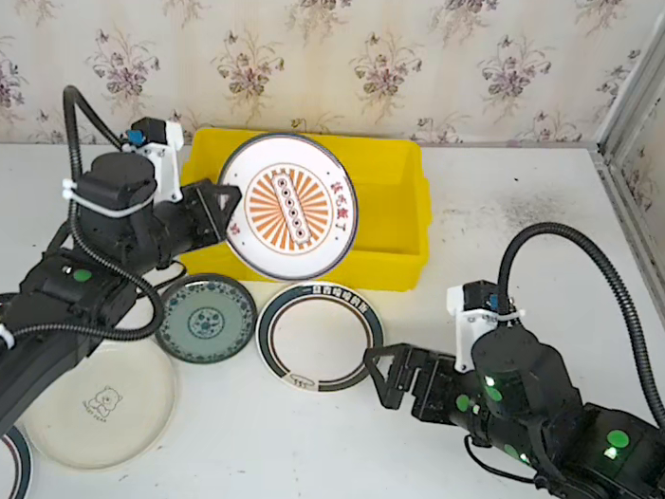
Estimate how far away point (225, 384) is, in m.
0.949
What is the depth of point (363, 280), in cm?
103.7
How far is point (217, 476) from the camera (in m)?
0.866
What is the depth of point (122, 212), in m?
0.603
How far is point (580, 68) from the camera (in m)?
1.185
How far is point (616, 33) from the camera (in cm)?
112.7
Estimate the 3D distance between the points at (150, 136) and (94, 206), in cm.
14.0
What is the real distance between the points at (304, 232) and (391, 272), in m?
0.265
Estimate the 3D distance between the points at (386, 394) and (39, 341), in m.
0.337
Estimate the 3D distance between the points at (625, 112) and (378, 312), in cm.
61.6
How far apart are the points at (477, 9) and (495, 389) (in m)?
0.732
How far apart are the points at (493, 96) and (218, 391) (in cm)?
71.6
